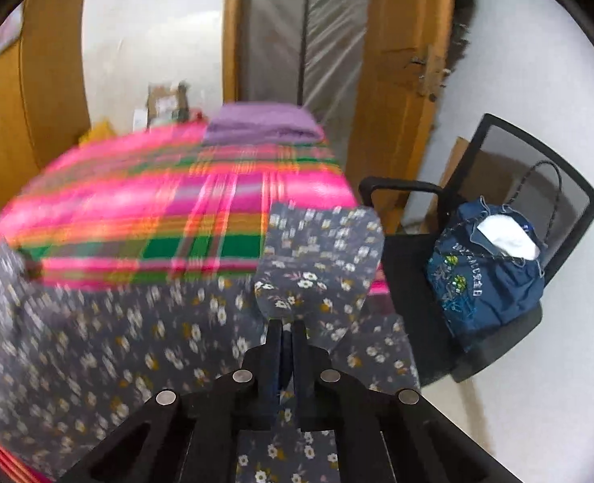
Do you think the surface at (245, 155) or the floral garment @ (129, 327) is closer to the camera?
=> The floral garment @ (129, 327).
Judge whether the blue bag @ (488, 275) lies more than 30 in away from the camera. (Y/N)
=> N.
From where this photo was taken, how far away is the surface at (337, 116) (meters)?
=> About 1.603 m.
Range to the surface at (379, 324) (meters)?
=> About 0.166 m.
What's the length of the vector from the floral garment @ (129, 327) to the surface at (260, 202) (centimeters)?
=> About 18.9 cm.
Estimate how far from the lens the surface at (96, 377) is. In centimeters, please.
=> About 10.8 cm.
